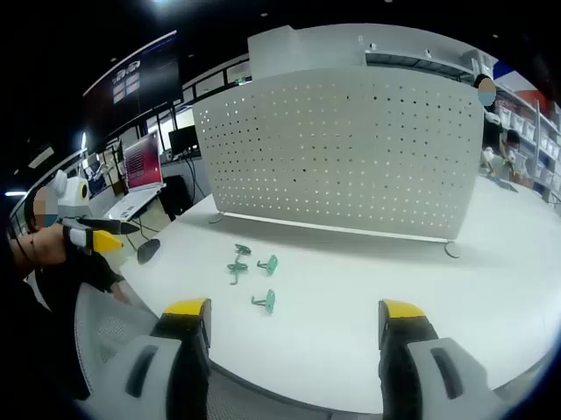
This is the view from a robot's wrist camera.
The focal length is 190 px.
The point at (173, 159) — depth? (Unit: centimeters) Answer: 235.3 cm
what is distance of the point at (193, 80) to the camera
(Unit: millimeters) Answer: 3226 mm
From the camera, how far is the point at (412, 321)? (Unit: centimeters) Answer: 7.2 cm
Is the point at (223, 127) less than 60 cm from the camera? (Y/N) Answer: Y
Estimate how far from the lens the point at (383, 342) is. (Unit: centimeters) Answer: 7.2 cm
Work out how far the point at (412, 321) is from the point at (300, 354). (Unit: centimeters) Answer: 20.3 cm
